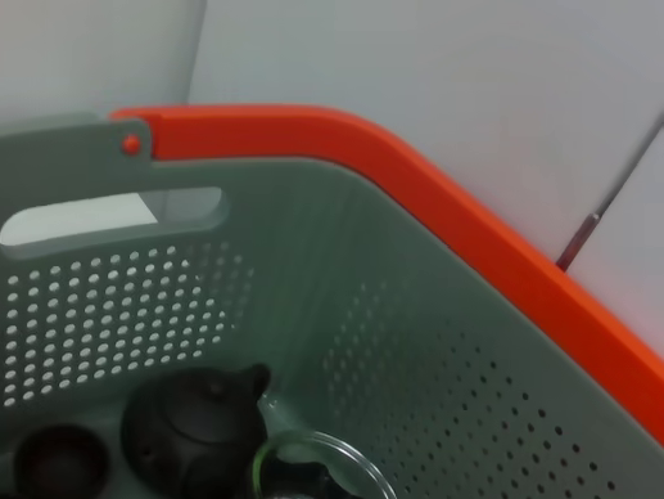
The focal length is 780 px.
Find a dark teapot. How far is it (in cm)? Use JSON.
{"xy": [194, 431], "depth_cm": 39.6}
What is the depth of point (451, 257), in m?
0.36
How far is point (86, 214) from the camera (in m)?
0.57
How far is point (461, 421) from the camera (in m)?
0.38
